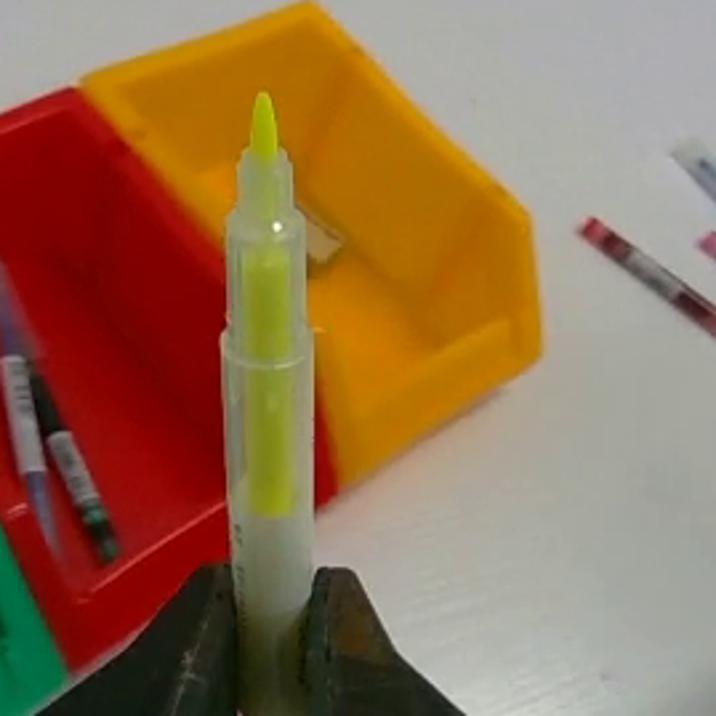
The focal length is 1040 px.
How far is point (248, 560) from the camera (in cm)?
12.4
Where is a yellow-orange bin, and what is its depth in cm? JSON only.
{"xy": [427, 315], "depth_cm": 45.9}
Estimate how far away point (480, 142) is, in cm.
53.3
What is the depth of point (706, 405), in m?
0.488
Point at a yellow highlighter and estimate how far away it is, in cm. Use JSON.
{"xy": [267, 339], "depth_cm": 11.4}
